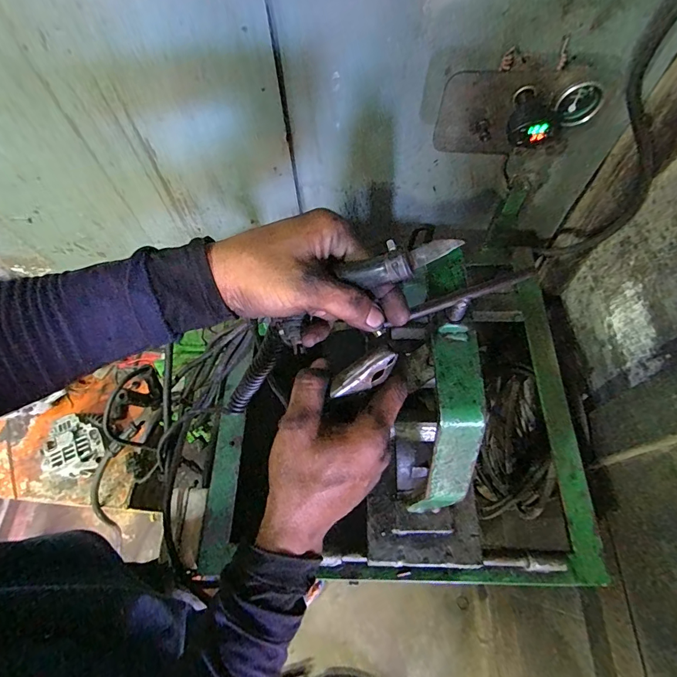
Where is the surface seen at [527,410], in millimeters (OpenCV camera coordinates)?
(499, 191, 1056)

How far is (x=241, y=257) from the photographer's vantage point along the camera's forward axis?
0.842 feet

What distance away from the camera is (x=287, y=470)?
0.888ft

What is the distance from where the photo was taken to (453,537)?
1.600ft

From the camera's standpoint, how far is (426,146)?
0.620m

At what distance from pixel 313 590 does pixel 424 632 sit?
341 millimetres

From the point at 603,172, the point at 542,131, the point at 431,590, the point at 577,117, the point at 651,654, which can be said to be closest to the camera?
the point at 542,131

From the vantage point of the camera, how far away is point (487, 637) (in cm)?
111.3

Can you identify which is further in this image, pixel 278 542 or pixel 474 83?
pixel 474 83

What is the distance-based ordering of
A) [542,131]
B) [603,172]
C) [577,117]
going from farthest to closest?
[603,172] > [577,117] > [542,131]

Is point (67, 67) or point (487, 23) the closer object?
point (487, 23)

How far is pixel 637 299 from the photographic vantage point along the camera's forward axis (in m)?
0.628

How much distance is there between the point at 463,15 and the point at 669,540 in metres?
0.713

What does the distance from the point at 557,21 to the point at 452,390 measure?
0.457m

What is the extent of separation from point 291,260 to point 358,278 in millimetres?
47

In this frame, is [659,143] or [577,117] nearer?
[577,117]

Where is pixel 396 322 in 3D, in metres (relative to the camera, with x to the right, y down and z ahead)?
(0.042, -0.012, 0.291)

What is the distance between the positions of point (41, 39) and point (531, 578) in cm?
89.2

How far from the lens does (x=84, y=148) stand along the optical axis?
2.071 feet

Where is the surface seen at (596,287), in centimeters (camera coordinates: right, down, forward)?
(47.4, -9.4, 73.6)

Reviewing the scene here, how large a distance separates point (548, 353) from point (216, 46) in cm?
62.7

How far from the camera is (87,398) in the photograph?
945 mm

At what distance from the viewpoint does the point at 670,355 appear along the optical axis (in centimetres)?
55.9
